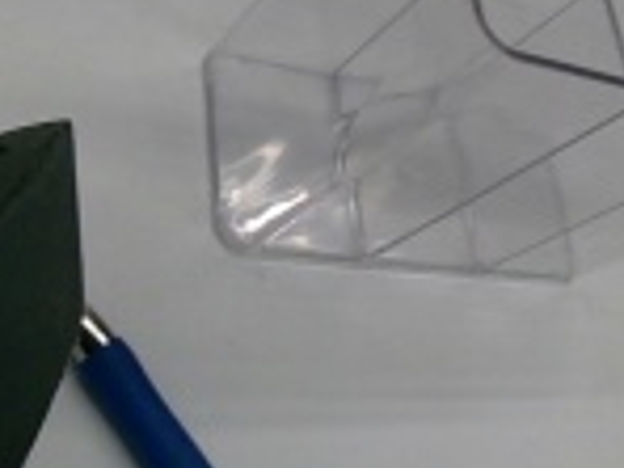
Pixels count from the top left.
Estimate the camera's range to the surface at (453, 461).
A) 24.3 cm
B) 16.6 cm
A
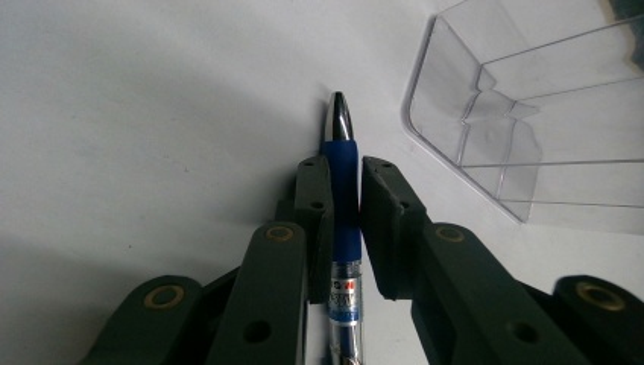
Estimate the camera's range to the surface at (556, 269).
A) 10.5 cm
B) 50.2 cm
C) 22.9 cm
C
